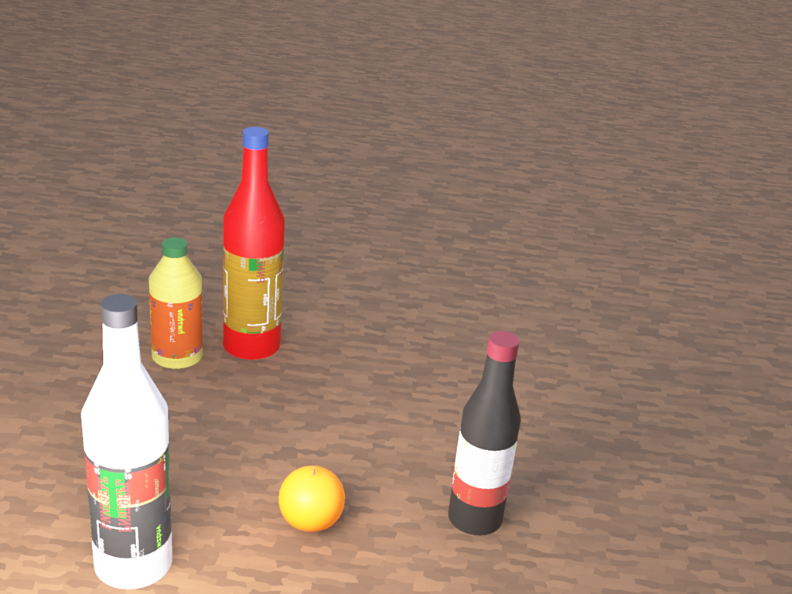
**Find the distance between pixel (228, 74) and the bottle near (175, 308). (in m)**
Approximately 1.12 metres.

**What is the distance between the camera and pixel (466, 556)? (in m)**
Estimated at 1.10 metres.

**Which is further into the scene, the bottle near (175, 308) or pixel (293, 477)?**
The bottle near (175, 308) is the farther one.

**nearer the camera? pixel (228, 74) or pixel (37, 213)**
That would be pixel (37, 213).

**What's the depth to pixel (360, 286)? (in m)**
Depth: 1.56 metres.

